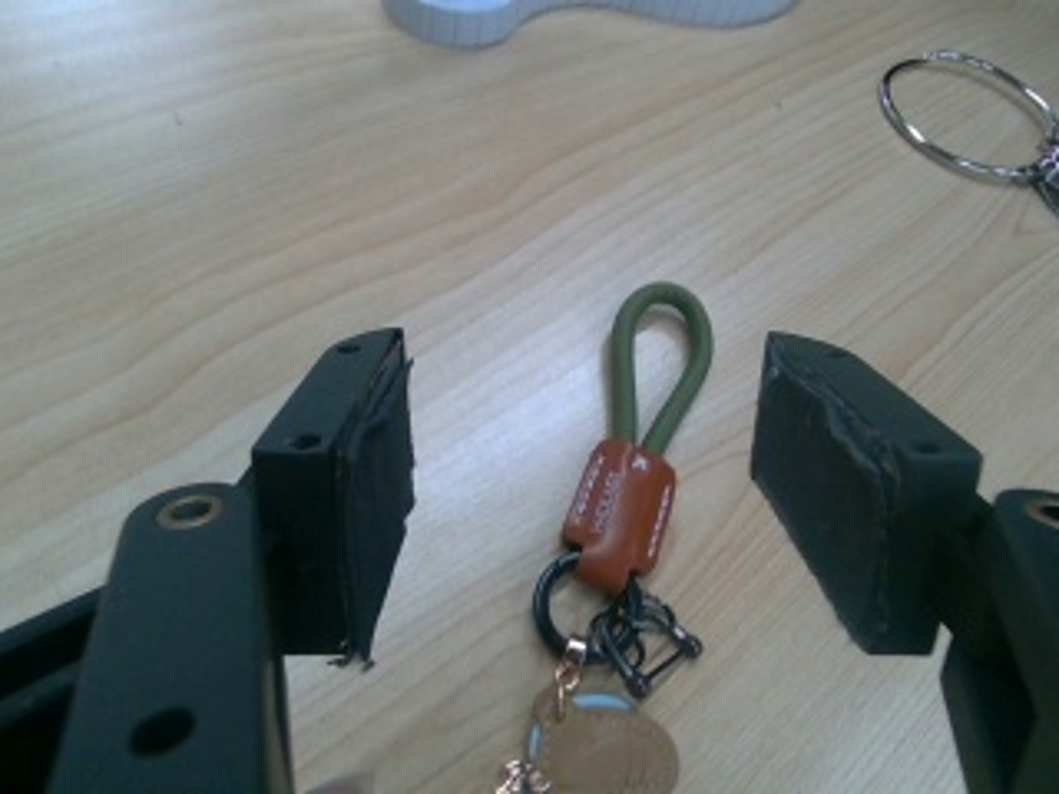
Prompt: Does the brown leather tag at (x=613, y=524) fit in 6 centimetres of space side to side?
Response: yes

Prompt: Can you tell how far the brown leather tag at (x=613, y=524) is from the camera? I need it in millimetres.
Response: around 186 millimetres

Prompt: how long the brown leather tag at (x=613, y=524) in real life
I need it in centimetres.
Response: around 4 centimetres

